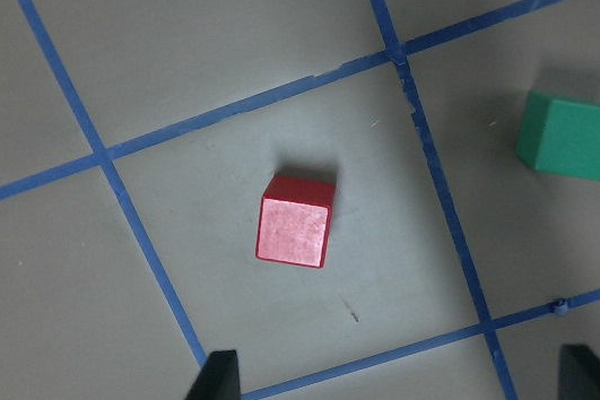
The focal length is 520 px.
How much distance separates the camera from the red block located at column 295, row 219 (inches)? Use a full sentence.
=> In camera coordinates, the red block located at column 295, row 219 has a depth of 14.1 in.
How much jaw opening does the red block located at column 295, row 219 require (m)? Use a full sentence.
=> To fit around the red block located at column 295, row 219, the fingers should spread 0.048 m.
